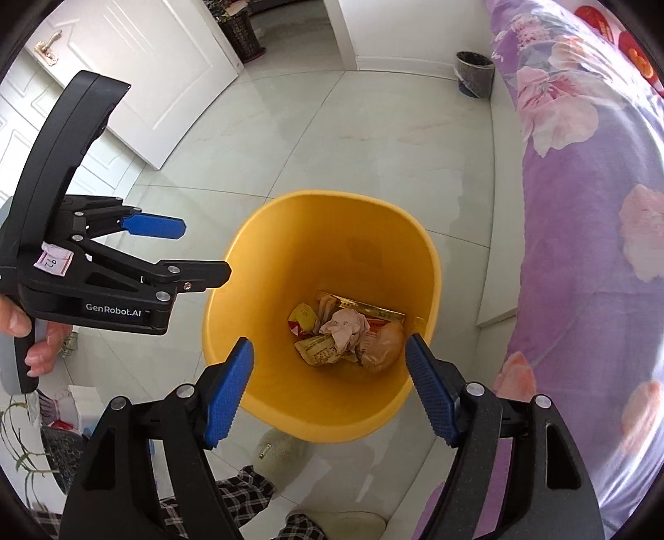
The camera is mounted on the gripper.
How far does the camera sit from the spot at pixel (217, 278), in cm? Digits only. 14.6
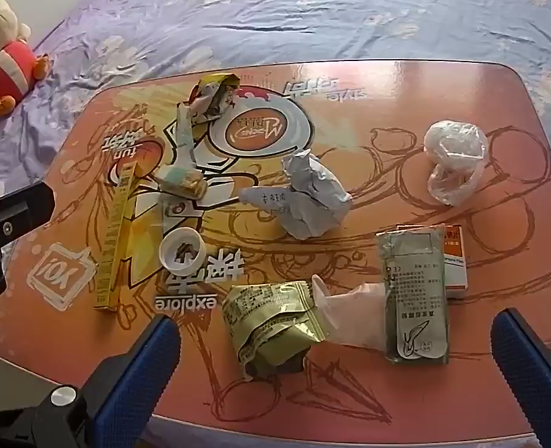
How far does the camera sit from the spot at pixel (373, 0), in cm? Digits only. 90.0
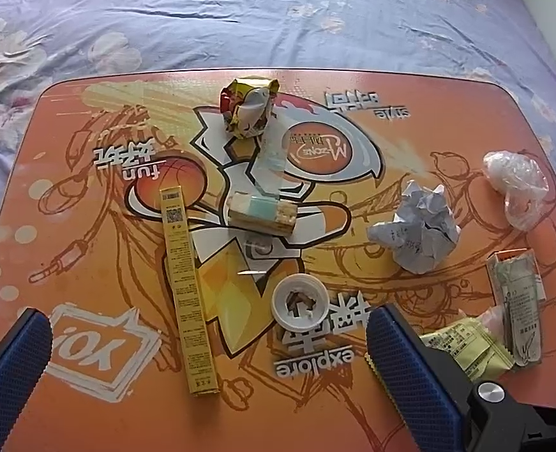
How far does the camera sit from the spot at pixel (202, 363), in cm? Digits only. 23.0
